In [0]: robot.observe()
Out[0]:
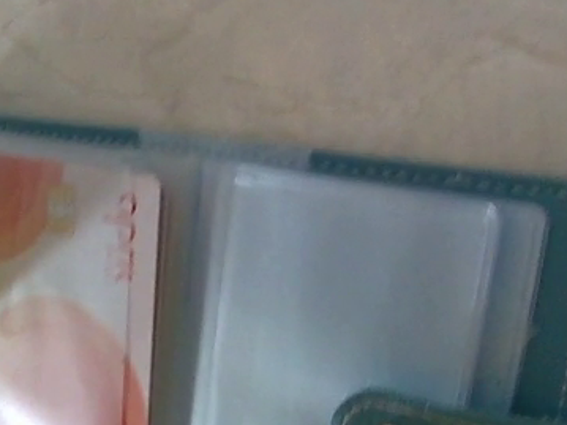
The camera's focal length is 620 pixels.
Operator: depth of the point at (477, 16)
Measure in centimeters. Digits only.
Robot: 11.7
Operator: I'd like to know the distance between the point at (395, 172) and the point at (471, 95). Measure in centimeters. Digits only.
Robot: 2.0
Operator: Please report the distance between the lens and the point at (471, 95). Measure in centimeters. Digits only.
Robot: 11.9
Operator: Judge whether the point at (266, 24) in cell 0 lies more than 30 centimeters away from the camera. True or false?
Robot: false
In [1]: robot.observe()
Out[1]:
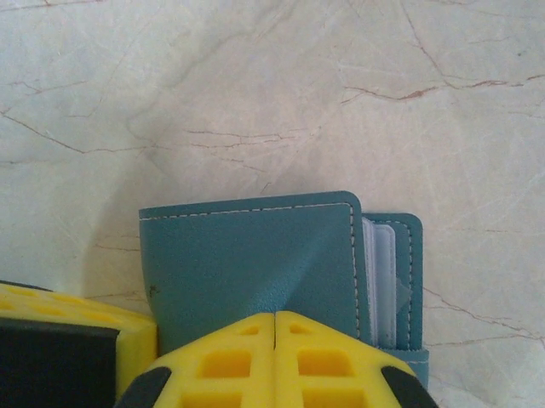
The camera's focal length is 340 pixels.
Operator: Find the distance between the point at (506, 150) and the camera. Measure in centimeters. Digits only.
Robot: 10.8
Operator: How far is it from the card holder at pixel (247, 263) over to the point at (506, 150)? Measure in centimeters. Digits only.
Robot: 9.1
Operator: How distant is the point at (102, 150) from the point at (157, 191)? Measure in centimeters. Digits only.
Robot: 2.3
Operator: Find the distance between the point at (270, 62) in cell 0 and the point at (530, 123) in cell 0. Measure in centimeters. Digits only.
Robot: 5.3
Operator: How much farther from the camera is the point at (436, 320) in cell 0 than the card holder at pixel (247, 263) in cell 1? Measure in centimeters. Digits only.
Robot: 2.3
